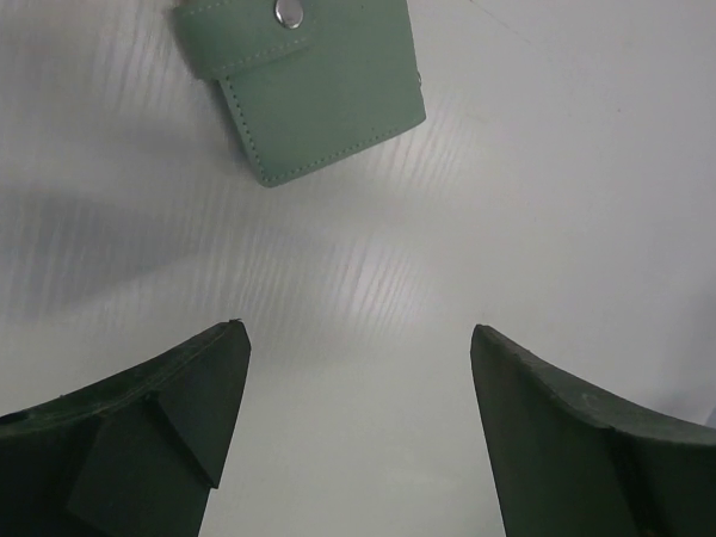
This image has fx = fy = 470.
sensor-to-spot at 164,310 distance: 17.9 cm.
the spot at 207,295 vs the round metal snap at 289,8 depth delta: 4.0 cm.
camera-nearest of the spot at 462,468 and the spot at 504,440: The spot at 504,440.
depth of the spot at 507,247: 26.9 cm.
